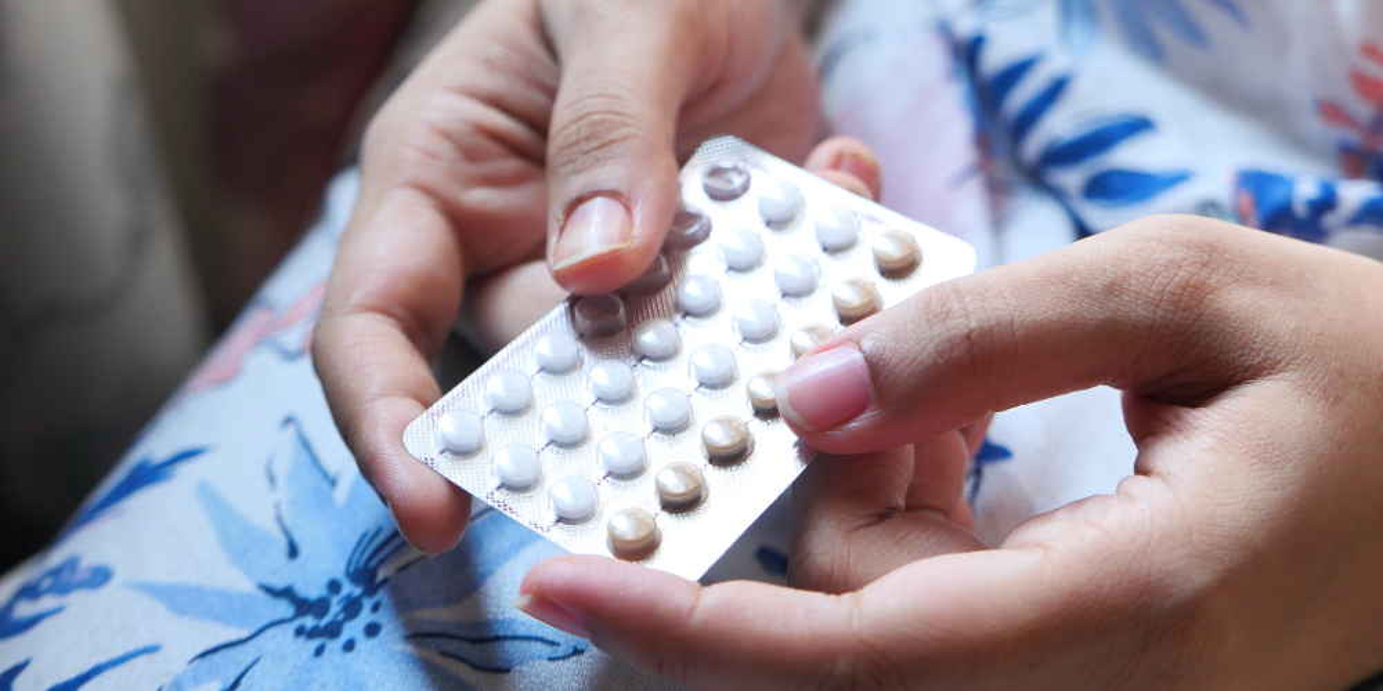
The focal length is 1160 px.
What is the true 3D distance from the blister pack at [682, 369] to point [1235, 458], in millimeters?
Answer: 77 millimeters
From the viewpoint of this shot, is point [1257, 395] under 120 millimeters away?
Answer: no
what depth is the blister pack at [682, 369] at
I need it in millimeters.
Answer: 178 millimeters
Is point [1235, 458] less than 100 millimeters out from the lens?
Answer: no
